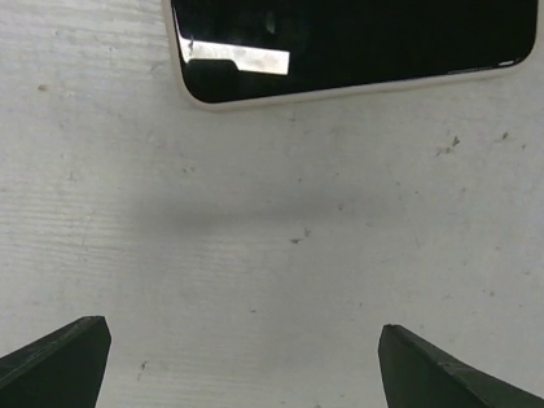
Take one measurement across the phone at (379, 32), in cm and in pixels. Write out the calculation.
Actual size ≈ 14.8 cm
Opposite edges: (169, 32), (536, 32)
Apparent size = 536 - 169 = 367 px
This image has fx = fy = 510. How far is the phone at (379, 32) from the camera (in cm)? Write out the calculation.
Distance = focal length × actual size / apparent size = 510 × 14.8 / 367 = 20.6 cm
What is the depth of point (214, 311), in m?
0.244
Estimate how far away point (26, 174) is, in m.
0.213
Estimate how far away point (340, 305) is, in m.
0.250
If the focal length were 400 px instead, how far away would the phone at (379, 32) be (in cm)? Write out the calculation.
Distance = focal length × actual size / apparent size = 400 × 14.8 / 367 = 16.1 cm
